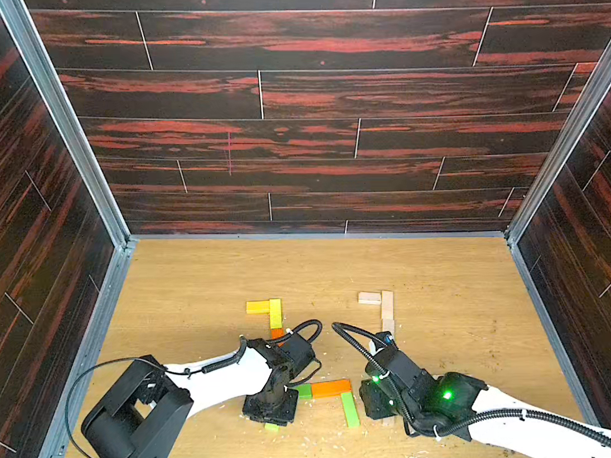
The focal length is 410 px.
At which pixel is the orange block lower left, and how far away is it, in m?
(335, 387), 0.902 m
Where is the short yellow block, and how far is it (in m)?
(253, 308), 1.040 m
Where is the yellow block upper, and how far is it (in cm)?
(275, 322), 101.8 cm
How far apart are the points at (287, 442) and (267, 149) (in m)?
0.674
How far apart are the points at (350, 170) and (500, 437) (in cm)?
73.2
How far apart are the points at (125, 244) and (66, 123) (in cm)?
38.9
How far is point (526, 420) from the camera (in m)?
0.500
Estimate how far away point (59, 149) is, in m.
0.973
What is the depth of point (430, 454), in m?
0.834
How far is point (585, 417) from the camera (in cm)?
91.2
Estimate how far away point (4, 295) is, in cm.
77.4
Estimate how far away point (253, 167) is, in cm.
105.0
